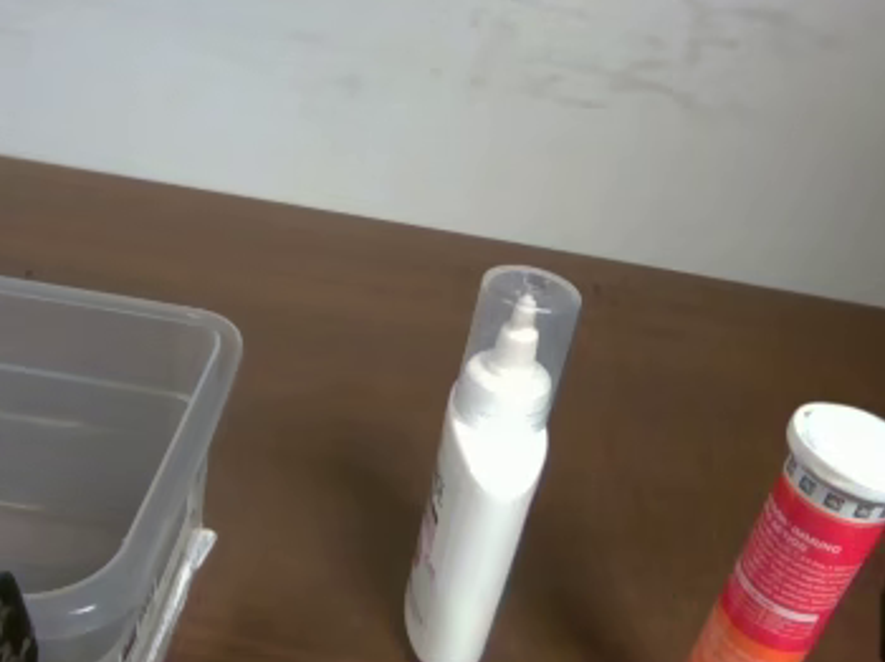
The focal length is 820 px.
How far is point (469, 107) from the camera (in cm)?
58.0
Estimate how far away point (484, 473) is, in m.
0.237
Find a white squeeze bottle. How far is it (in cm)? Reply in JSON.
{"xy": [494, 433], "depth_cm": 23.7}
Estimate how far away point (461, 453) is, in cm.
23.9
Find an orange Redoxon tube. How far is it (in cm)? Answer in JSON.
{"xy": [860, 473], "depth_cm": 19.4}
